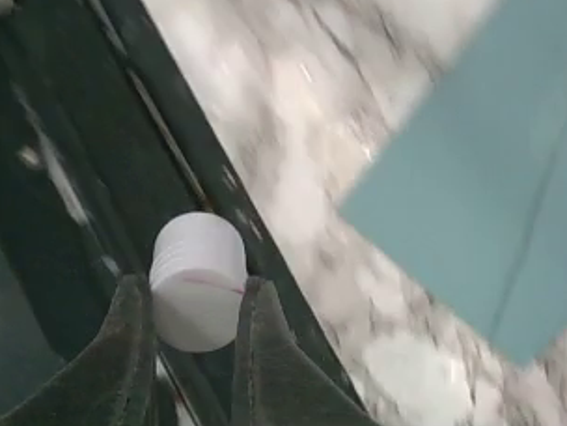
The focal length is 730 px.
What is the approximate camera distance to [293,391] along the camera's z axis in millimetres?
87

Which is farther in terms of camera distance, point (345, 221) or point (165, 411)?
point (345, 221)

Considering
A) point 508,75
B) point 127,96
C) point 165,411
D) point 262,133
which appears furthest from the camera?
point 127,96

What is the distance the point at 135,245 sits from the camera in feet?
1.306

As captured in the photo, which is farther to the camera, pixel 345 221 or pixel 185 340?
pixel 345 221

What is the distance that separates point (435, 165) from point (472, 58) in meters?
0.050

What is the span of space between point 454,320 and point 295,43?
0.496ft

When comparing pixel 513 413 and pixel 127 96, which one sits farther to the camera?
pixel 127 96

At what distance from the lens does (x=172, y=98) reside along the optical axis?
1.271 feet

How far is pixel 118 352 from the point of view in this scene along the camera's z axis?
0.332 ft

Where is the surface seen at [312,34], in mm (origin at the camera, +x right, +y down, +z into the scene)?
(14, -87, 355)

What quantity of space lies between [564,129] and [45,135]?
273 millimetres

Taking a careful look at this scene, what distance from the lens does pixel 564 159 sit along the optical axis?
31.6cm

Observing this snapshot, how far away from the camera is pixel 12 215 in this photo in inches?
16.66

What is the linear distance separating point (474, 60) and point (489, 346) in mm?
128

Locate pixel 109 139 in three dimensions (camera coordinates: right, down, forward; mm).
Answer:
(-97, -41, 401)

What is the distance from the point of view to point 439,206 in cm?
33.7

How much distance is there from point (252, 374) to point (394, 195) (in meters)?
0.260

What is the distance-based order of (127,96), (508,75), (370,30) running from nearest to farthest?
1. (508,75)
2. (370,30)
3. (127,96)

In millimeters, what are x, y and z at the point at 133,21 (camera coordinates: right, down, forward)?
(-82, -104, 393)

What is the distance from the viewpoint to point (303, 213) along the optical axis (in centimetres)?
36.2

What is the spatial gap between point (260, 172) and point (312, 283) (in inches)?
2.39

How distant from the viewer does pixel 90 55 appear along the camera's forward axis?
0.403 meters
